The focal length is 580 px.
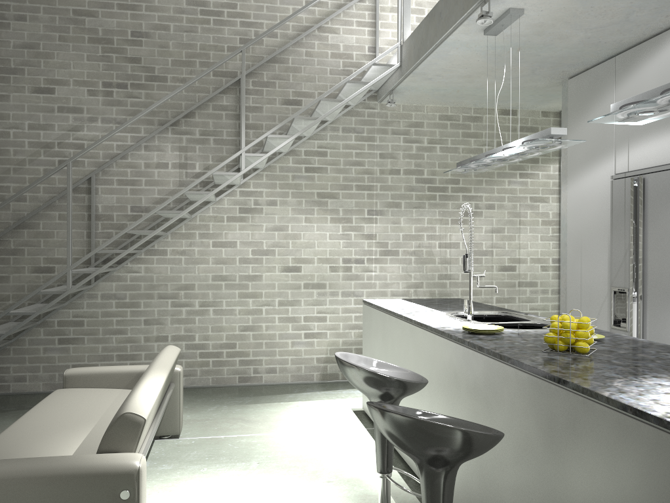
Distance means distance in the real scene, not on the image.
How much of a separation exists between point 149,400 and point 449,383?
5.00 ft

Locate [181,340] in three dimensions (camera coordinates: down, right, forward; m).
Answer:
(0.90, -1.56, 5.92)

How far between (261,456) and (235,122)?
3426 millimetres

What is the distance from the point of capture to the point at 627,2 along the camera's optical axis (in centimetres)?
371

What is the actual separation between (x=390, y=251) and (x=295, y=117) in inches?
73.4

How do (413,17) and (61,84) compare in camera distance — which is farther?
(413,17)

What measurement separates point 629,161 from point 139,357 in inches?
188

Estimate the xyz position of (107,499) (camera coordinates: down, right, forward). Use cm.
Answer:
(102, -94, 239)

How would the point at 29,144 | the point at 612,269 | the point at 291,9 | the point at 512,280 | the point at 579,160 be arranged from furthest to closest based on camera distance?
1. the point at 512,280
2. the point at 291,9
3. the point at 29,144
4. the point at 579,160
5. the point at 612,269

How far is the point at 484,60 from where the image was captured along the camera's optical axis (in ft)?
15.9

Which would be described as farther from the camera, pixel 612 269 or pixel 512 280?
pixel 512 280

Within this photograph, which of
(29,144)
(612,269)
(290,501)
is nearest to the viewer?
(290,501)

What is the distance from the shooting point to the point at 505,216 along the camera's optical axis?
6524mm

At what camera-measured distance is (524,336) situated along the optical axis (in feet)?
9.77

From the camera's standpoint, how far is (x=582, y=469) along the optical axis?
191 cm

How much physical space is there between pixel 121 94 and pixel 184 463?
12.2 ft

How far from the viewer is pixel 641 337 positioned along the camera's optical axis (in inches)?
168

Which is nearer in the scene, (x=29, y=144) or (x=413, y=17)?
(x=29, y=144)

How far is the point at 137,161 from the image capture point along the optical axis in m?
5.83

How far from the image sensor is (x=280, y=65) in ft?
19.9

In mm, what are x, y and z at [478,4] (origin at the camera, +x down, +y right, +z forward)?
(-1582, 919, 3731)

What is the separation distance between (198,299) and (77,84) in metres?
2.42

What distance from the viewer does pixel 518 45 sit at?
14.7 ft
